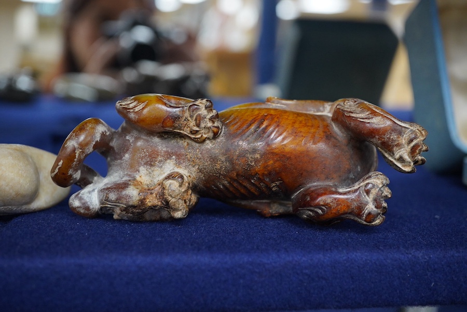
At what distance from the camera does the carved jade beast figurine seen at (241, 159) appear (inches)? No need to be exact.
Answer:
I'd estimate 9 in.
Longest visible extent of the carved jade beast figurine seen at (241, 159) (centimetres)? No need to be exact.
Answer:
around 14 cm
